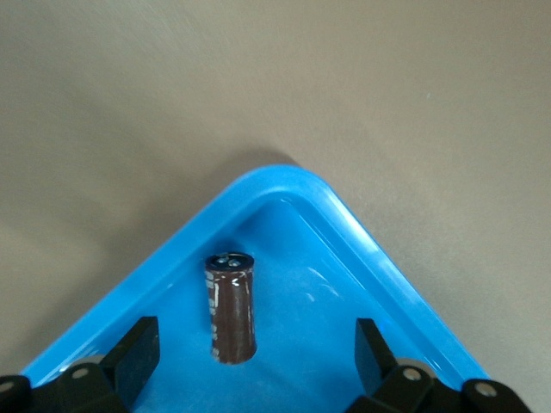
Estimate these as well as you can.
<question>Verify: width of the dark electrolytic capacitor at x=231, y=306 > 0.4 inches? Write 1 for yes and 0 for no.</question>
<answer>1</answer>
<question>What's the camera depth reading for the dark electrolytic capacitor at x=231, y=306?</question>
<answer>about 7.1 inches</answer>
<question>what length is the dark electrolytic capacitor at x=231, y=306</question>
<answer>about 2.5 inches</answer>
